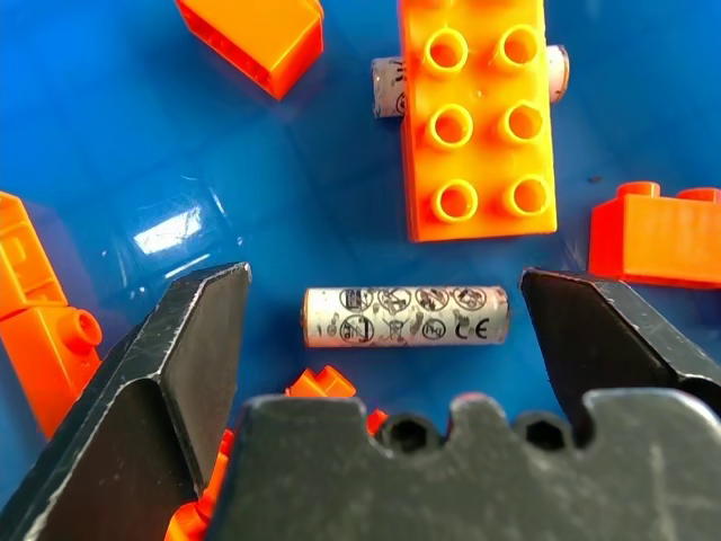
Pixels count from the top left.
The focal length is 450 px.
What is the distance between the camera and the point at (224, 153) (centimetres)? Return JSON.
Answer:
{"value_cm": 11.2}
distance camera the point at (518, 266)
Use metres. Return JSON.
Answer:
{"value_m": 0.112}
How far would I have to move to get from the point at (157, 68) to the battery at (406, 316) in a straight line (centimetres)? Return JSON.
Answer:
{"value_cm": 9.0}
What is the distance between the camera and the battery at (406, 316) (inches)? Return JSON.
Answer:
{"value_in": 3.9}
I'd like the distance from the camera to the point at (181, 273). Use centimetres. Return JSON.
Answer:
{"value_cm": 11.1}
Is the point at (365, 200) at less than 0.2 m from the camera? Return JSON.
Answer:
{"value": true}
